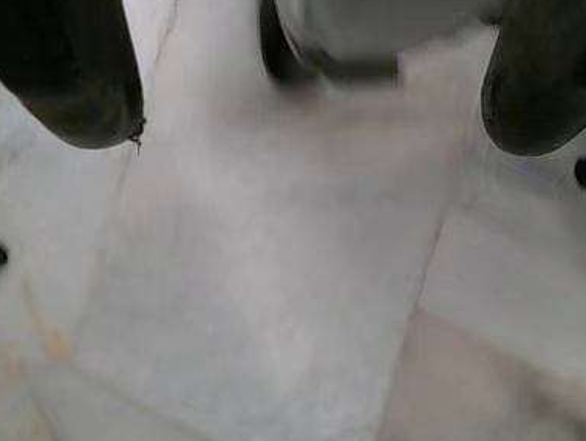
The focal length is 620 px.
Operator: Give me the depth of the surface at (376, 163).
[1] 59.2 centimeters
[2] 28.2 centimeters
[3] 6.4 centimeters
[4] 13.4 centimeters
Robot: [1] 59.2 centimeters
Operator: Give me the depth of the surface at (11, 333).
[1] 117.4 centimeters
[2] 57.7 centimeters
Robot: [2] 57.7 centimeters
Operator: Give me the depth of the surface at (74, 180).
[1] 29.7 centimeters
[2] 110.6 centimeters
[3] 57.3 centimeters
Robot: [3] 57.3 centimeters
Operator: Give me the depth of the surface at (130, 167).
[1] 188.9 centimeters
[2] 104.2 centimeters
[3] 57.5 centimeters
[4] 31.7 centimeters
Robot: [3] 57.5 centimeters
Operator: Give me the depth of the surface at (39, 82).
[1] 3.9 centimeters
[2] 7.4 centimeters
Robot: [2] 7.4 centimeters
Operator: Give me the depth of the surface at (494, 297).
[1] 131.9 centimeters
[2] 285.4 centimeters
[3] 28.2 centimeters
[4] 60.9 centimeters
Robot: [4] 60.9 centimeters
